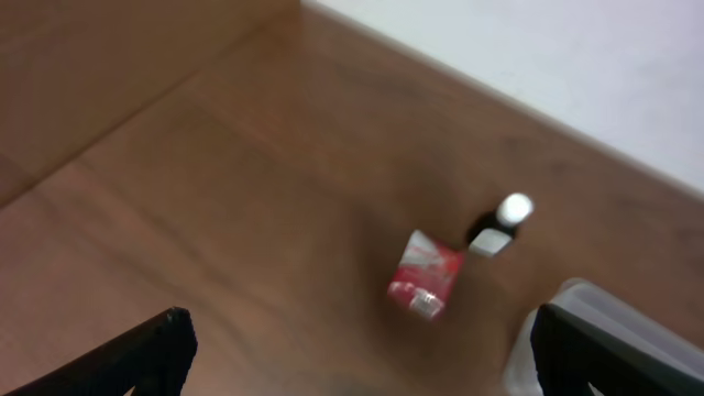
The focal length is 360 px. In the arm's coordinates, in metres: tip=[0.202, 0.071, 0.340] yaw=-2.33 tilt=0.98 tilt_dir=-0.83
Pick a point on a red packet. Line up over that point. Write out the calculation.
Red packet: pixel (431, 263)
Going straight down, the gripper lands at: (321, 382)
Offset right in the image ~ 0.129 m
Offset up in the image ~ 0.133 m
Image right, in the arm's axes = (cos(yaw), sin(yaw)) = (cos(-2.33), sin(-2.33)) = (-0.688, -0.725)
Image up, in the arm's axes = (-sin(yaw), cos(yaw)) = (0.725, -0.688)
Move = offset right * image right + offset up * image up = 0.129 * (-0.688, -0.725) + 0.133 * (0.725, -0.688) = (0.008, -0.185) m
Target = tip + move = (0.202, 0.071) + (0.008, -0.185) = (0.210, -0.114) m
Distance to move = sqrt(0.008**2 + (-0.185)**2) = 0.185 m
Lined up before moving (within 0.02 m)? 0.185 >= 0.02, so no
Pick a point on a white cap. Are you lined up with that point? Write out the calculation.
White cap: pixel (514, 209)
Going straight down, the gripper lands at: (321, 382)
Offset right in the image ~ 0.208 m
Offset up in the image ~ 0.174 m
Image right, in the arm's axes = (cos(yaw), sin(yaw)) = (cos(-2.33), sin(-2.33)) = (-0.688, -0.725)
Image up, in the arm's axes = (-sin(yaw), cos(yaw)) = (0.725, -0.688)
Move = offset right * image right + offset up * image up = 0.208 * (-0.688, -0.725) + 0.174 * (0.725, -0.688) = (-0.017, -0.271) m
Target = tip + move = (0.202, 0.071) + (-0.017, -0.271) = (0.185, -0.200) m
Distance to move = sqrt((-0.017)**2 + (-0.271)**2) = 0.272 m
Lined up (within 0.02 m)? 0.272 >= 0.02, so no
